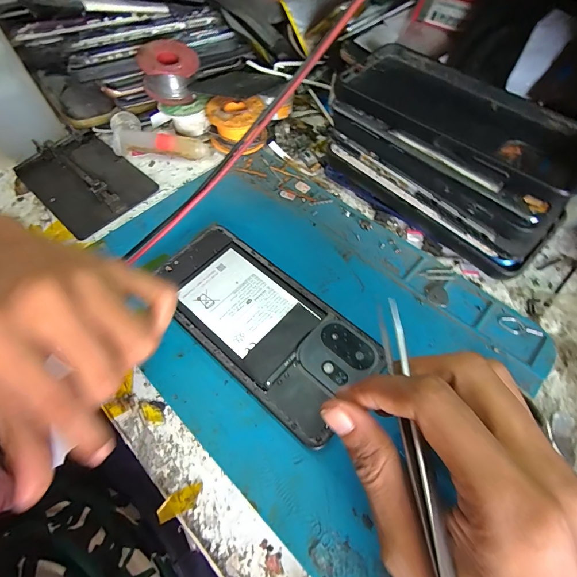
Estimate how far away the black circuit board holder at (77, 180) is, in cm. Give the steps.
Edges: (45, 142), (119, 217)
Real span parallel to the image plane ~ 9.3 cm
Span in pixels = sqrt((119 - 45)**2 + (217 - 142)**2) = 105 px
Focal length ~ 320 px
Depth = focal length * real span / span in pixels = 320 * 9.3 / 105 = 28.3 cm
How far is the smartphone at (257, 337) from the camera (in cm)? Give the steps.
Edges: (182, 250), (337, 391)
Real span parallel to the image plane ~ 13.8 cm
Span in pixels = sqrt((337 - 182)**2 + (391 - 250)**2) = 210 px
Depth = focal length * real span / span in pixels = 320 * 13.8 / 210 = 21.0 cm
